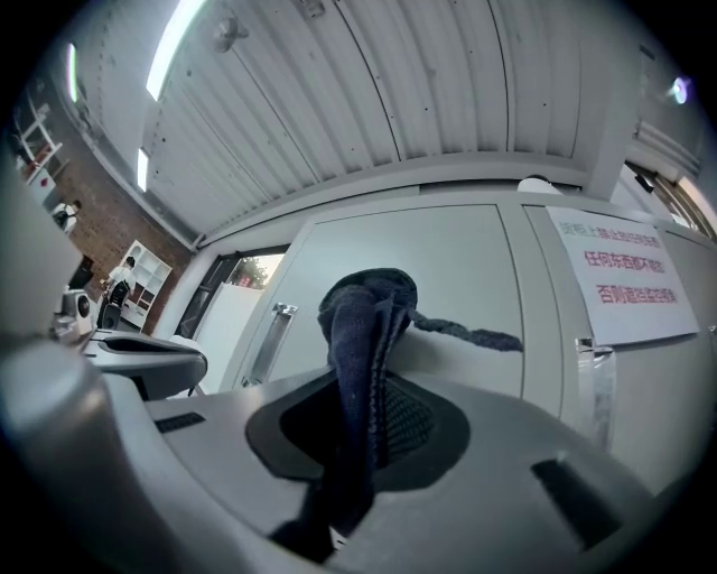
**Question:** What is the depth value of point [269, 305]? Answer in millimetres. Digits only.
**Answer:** 206

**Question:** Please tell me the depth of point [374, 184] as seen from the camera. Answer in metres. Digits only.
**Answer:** 1.063

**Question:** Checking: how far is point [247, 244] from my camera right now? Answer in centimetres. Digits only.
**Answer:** 215.1

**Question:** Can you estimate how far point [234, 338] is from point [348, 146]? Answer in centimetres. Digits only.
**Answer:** 192.5

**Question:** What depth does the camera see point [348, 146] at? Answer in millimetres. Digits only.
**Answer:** 1053

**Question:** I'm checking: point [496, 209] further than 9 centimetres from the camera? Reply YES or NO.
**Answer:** YES

